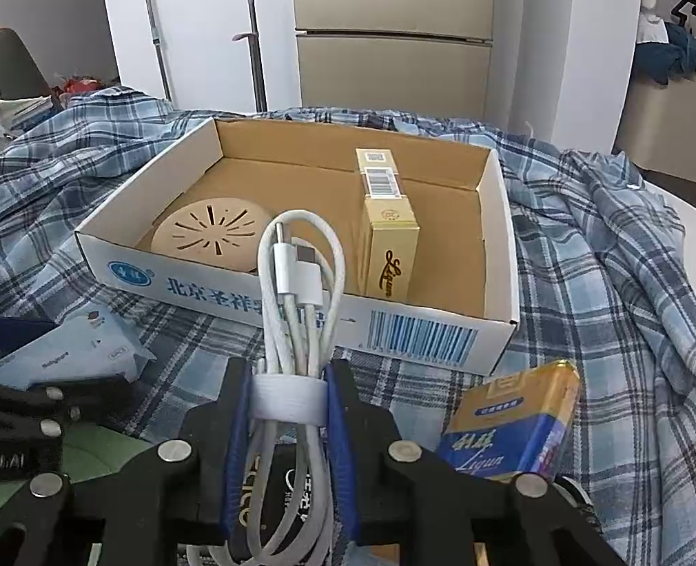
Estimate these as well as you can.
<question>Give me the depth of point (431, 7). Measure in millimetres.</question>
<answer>around 892 mm</answer>
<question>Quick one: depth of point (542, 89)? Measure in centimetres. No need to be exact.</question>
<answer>around 120 cm</answer>
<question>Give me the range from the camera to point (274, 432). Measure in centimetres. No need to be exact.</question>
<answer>around 11 cm</answer>
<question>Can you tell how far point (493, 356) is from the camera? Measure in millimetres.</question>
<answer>around 189 mm</answer>
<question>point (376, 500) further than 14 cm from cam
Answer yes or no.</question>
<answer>no</answer>
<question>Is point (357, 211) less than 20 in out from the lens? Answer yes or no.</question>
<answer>yes</answer>
